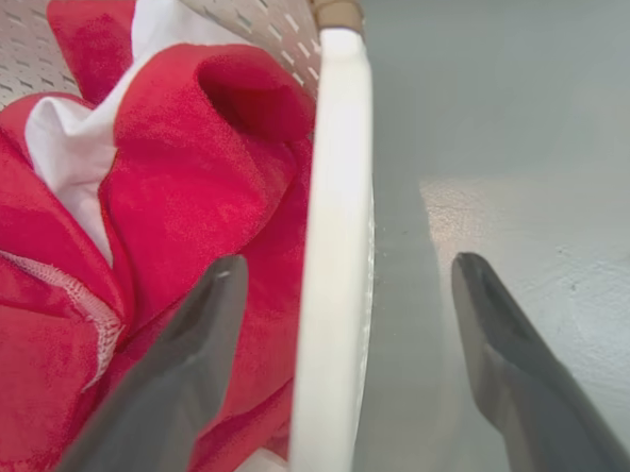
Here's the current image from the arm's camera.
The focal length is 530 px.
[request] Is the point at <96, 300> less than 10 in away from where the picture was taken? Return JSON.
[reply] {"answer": true}
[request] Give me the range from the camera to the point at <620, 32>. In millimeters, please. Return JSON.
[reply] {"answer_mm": 235}
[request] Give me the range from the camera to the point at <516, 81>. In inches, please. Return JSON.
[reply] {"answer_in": 9.6}
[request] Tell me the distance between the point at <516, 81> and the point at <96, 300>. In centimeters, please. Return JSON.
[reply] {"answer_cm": 20.3}
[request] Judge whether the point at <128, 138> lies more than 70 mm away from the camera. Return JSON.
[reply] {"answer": true}
